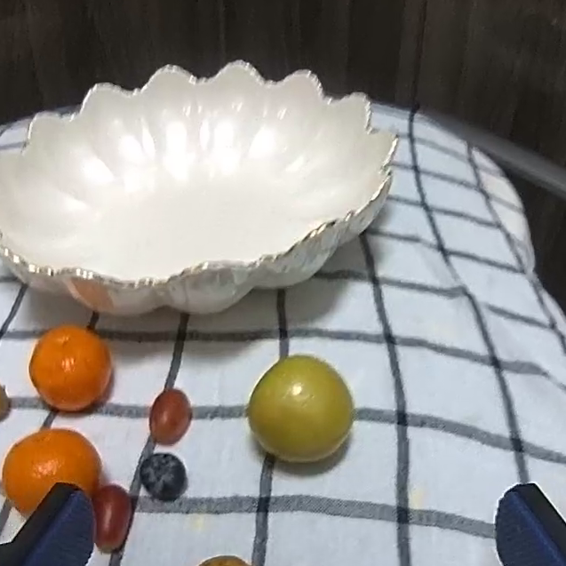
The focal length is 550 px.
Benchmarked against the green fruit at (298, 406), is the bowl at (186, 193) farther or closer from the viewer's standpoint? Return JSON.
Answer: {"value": "farther"}
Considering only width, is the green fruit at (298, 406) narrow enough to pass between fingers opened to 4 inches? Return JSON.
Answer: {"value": true}
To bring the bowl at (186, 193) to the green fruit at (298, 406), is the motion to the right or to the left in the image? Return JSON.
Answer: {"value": "right"}
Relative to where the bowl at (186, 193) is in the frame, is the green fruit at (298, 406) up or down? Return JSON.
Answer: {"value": "down"}
